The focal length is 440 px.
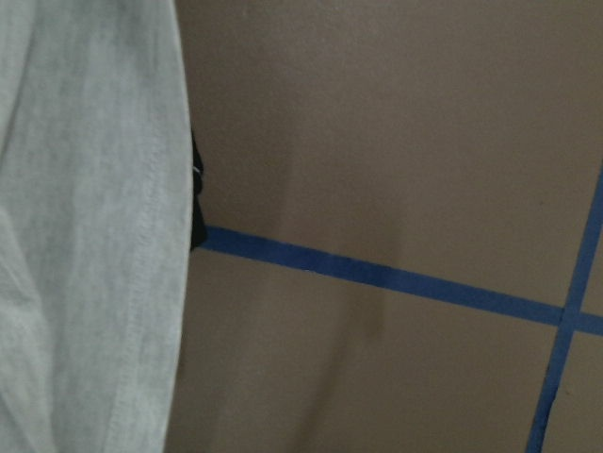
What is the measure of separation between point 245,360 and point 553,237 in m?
0.162

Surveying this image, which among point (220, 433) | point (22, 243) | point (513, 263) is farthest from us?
point (513, 263)

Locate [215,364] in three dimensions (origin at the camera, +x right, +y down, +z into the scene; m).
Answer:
(-0.036, 0.058, 0.181)

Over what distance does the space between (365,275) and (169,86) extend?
11.1 centimetres

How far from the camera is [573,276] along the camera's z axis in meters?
0.222

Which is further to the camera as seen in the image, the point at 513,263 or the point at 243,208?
the point at 513,263

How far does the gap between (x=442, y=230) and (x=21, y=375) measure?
0.594 feet

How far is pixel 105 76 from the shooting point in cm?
15.1

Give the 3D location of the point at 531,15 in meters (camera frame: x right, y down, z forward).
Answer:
(0.108, -0.099, 0.205)

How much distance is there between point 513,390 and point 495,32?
174 mm

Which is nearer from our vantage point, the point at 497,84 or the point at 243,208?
the point at 243,208

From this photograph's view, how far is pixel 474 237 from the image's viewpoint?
207 millimetres

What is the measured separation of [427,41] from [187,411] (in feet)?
0.620

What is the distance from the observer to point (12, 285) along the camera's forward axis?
0.515 ft

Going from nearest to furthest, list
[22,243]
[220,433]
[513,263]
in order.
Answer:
[22,243] → [220,433] → [513,263]

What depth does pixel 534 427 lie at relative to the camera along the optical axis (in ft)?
0.736

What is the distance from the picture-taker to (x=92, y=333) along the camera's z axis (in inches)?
6.31

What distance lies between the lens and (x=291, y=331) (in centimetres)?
18.8

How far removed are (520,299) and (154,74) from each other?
7.62 inches

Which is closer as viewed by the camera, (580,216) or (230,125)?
(230,125)

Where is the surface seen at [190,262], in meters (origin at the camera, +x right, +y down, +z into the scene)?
(-0.045, 0.015, 0.175)

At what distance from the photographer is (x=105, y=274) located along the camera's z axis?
0.519 feet

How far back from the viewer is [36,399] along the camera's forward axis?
0.160m
